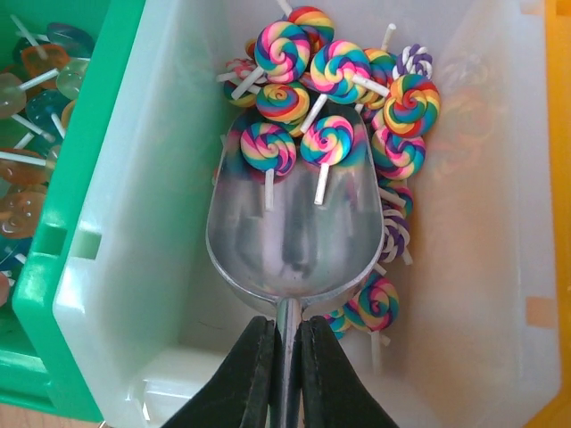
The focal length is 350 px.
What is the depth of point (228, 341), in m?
0.156
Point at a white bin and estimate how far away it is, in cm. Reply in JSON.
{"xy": [149, 318], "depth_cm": 11.8}
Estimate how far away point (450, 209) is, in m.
0.128
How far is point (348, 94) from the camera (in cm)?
14.9
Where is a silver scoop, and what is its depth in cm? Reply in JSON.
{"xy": [296, 259], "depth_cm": 11.9}
